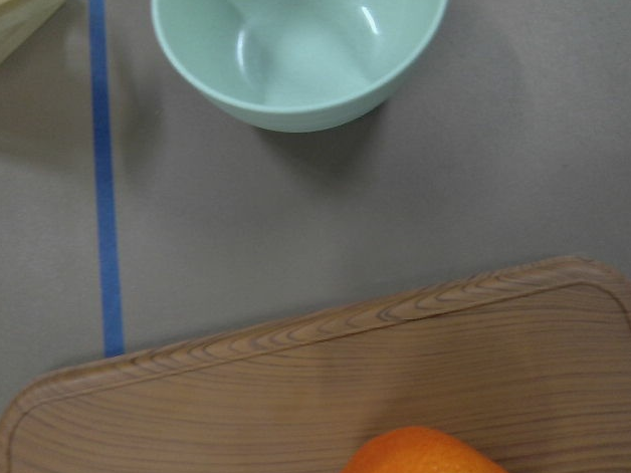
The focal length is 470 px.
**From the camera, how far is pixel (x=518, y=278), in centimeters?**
21.1

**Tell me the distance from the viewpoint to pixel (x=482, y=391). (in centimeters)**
19.7

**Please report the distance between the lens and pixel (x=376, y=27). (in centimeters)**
25.3

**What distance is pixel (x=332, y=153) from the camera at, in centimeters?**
24.9

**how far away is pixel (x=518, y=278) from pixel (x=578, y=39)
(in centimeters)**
14.3

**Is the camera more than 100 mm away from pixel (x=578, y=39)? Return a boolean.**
true

